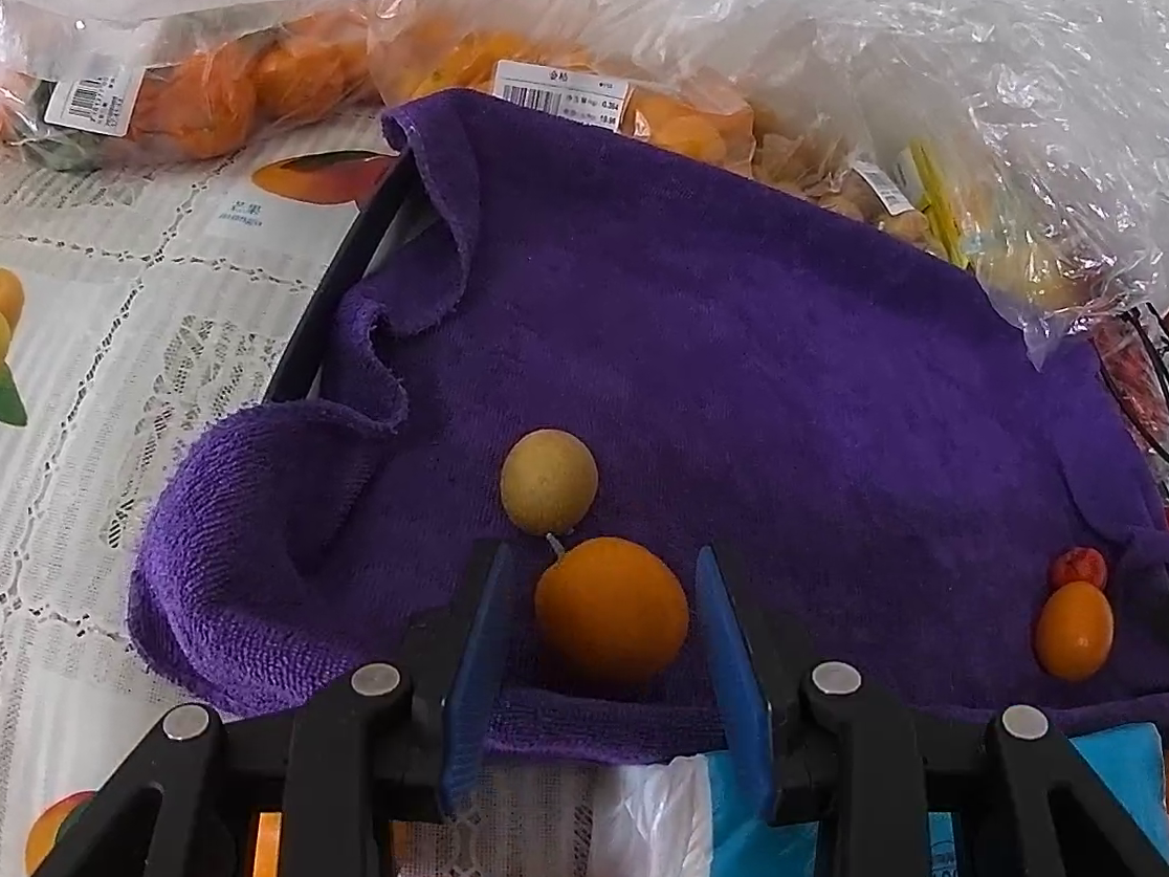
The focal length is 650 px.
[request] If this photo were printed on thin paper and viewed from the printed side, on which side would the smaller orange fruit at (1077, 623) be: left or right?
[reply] right
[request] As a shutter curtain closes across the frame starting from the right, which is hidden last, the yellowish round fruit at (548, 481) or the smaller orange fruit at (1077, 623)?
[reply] the yellowish round fruit
